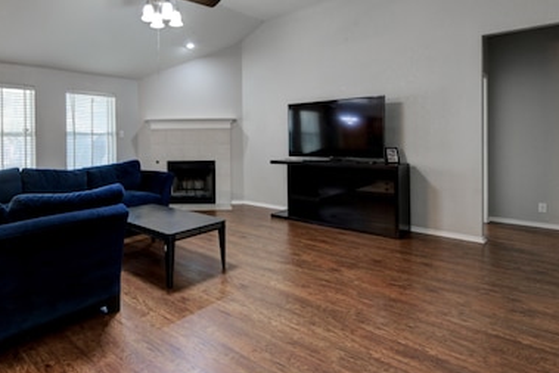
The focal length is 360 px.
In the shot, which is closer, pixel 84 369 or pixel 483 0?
pixel 84 369

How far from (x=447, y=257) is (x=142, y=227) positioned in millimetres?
3027

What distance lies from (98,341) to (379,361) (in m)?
1.65

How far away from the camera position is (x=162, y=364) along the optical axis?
203cm

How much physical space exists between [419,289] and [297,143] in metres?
2.76

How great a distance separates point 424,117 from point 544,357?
116 inches

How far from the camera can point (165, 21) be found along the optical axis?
2.90 meters

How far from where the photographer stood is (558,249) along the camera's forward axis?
4493mm

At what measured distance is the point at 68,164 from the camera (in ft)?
18.3

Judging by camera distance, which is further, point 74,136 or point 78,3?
point 74,136

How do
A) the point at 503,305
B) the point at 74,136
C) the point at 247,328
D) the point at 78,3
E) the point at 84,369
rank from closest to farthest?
the point at 84,369
the point at 247,328
the point at 503,305
the point at 78,3
the point at 74,136

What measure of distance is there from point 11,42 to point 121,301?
153 inches

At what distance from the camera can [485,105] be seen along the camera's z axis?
16.2 feet

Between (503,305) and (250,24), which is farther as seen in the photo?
(250,24)

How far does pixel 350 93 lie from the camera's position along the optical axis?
5.20m

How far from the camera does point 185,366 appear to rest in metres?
2.04

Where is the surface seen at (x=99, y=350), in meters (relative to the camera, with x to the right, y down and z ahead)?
(-1.09, 0.97, 2.09)

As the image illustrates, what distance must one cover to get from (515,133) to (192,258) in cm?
453

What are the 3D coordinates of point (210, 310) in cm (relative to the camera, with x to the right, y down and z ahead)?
(-54, 88, 267)

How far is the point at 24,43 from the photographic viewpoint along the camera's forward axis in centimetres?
410

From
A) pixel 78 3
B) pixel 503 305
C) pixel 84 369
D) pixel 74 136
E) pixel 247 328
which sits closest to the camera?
pixel 84 369

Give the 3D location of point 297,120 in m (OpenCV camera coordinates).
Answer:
(0.21, -1.02, 5.41)

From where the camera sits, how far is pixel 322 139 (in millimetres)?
5217
